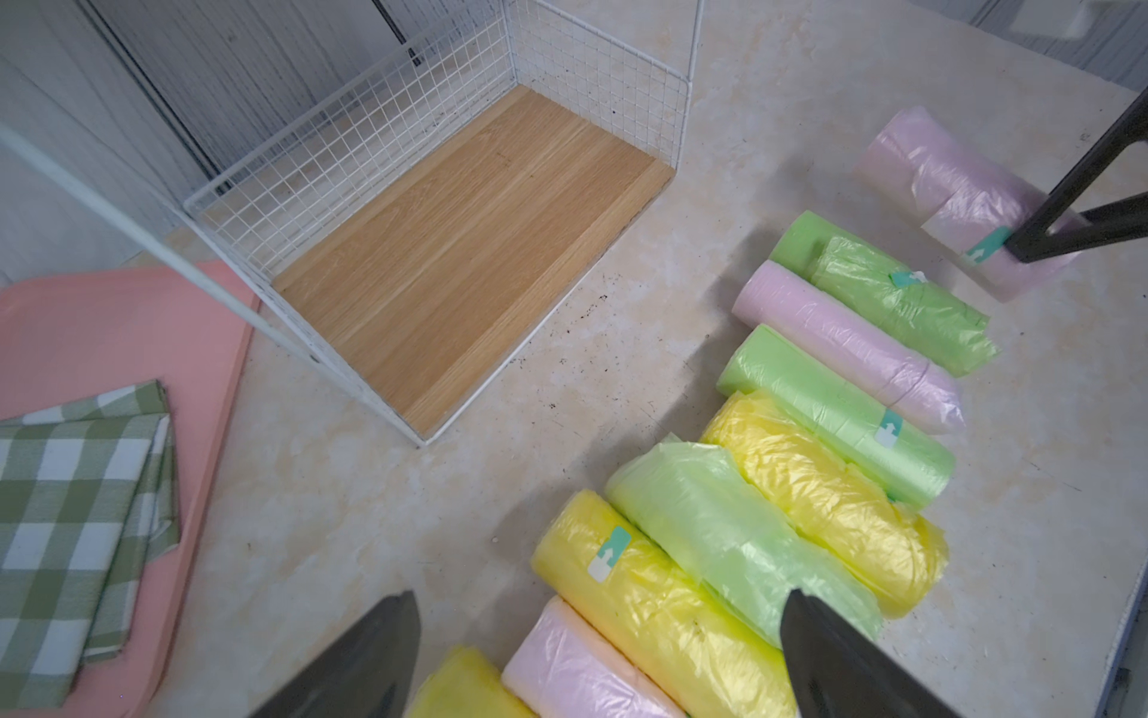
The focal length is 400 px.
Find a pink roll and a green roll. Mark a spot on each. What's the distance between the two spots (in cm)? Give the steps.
Pink roll: pixel (891, 372), depth ≈ 23.9 cm
Green roll: pixel (863, 429), depth ≈ 22.4 cm
Difference in the image plane ≈ 4.1 cm
Depth difference = 23.9 − 22.4 = 1.5 cm
Distance = √(difference in the image plane² + depth difference²) = √(4.1² + 1.5²) = 4.4 cm
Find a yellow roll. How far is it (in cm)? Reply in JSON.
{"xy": [663, 621], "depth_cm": 18.9}
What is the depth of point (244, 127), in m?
0.37
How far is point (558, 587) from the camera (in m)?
0.21
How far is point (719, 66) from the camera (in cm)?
41.1
